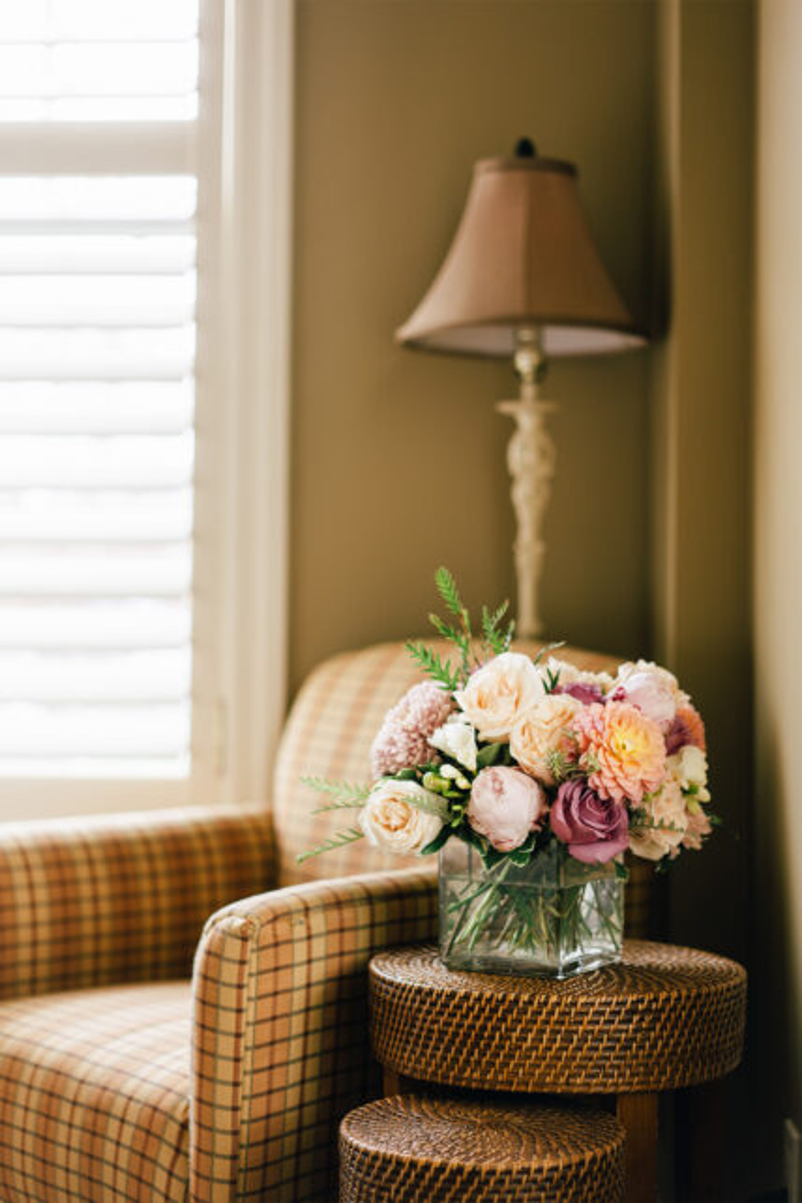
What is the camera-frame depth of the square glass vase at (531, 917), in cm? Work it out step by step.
Opposite edges: (439, 909), (624, 909)
Real span across the line of sight ≈ 21.4 cm
Span in pixels = 624 - 439 = 185 px
Focal length ≈ 1370 px
Distance from the camera = focal length · real span / span in pixels = 1370 · 21.4 / 185 = 158.5 cm
